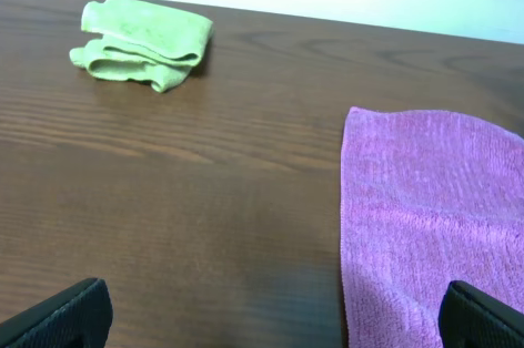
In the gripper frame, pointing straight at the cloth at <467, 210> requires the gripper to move down.
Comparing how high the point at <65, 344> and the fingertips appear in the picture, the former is lower.
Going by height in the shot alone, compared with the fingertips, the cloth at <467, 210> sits higher.
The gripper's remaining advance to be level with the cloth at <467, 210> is 195 mm.
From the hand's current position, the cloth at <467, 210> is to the right.
